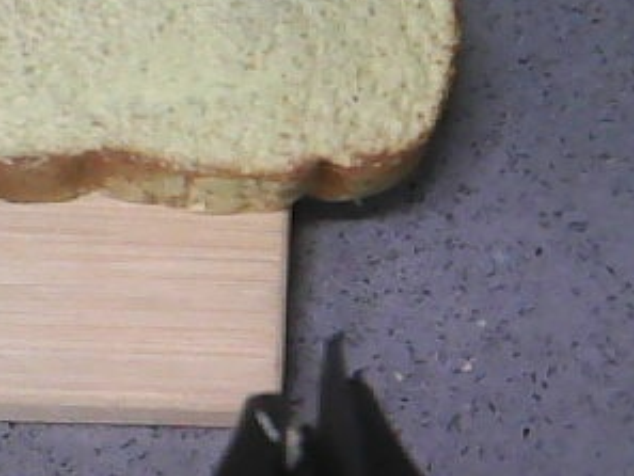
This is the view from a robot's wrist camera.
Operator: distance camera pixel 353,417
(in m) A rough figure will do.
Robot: 0.10 metres or so.
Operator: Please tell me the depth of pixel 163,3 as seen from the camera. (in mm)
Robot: Looks like 301 millimetres.
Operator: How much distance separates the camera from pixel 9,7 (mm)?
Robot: 298 millimetres or so.
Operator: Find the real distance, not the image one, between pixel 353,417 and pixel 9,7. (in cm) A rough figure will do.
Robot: Roughly 23 centimetres in a straight line.
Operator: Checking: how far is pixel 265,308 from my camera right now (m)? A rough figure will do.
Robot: Maybe 0.27 metres.
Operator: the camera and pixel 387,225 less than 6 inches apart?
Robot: No.
